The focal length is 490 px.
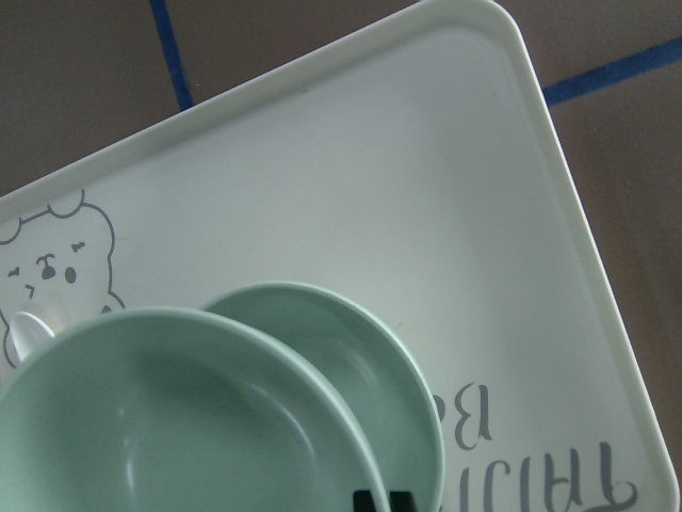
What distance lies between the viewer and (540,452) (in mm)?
226

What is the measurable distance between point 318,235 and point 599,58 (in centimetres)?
15.6

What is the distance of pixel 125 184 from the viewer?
297mm

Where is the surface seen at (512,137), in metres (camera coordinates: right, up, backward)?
(0.080, 0.055, -0.232)

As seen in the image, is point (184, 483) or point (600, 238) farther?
point (600, 238)

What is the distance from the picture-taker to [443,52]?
0.241 m

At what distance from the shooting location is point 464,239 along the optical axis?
0.238m

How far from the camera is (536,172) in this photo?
22.8cm

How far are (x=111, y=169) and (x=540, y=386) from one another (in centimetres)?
26.8

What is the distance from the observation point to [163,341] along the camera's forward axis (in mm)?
188

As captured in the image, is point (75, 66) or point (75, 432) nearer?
point (75, 432)

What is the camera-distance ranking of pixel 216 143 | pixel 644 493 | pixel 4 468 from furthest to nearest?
pixel 216 143 > pixel 644 493 > pixel 4 468

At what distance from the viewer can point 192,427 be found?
0.195 meters

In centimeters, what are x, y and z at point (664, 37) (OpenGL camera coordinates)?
(14.1, 9.5, -21.5)

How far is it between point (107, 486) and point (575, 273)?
21.7 cm

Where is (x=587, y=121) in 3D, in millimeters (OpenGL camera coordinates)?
(112, 61, -224)

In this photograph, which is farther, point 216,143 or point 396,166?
point 216,143

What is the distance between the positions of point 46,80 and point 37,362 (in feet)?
0.713

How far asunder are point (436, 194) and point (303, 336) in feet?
0.318

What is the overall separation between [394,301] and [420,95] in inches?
4.06

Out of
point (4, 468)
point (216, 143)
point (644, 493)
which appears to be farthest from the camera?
point (216, 143)

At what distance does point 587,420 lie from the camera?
220 mm

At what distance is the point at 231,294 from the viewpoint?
0.270 meters
